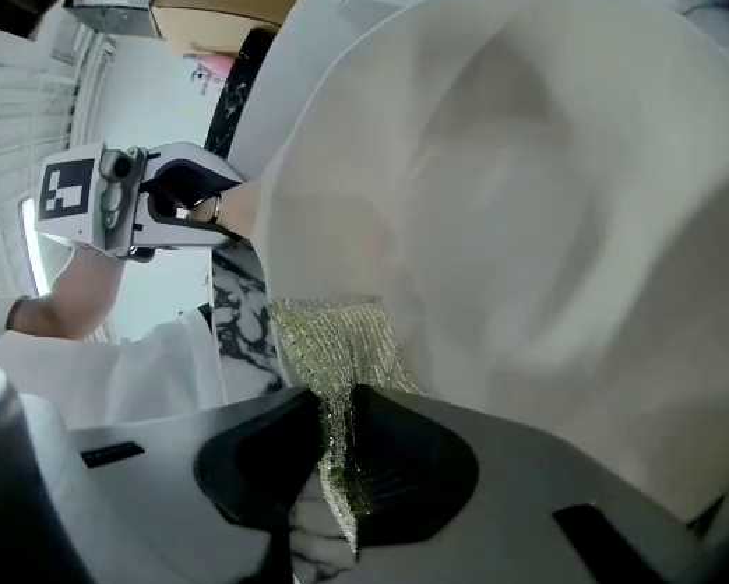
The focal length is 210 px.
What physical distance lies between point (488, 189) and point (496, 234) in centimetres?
3.9

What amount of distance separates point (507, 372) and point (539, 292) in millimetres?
59

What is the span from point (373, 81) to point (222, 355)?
0.23 metres

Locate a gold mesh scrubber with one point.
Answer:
[334, 349]

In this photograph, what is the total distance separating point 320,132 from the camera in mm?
129

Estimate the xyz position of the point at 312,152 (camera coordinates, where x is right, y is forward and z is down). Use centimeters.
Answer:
(-3.7, 13.4, -10.2)

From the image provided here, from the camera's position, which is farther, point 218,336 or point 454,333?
point 454,333

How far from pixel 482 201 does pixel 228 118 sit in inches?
26.19

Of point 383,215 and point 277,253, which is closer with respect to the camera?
point 277,253

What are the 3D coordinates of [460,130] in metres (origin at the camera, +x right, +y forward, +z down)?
(0.083, 0.144, -0.134)

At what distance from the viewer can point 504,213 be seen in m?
0.14

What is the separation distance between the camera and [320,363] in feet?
0.32

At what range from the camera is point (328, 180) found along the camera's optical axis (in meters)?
0.15

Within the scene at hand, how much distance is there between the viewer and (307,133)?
0.13m

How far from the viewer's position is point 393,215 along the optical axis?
0.18 meters

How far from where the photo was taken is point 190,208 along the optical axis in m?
0.19

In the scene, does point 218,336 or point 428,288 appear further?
point 428,288

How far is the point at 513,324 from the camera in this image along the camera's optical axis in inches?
5.44
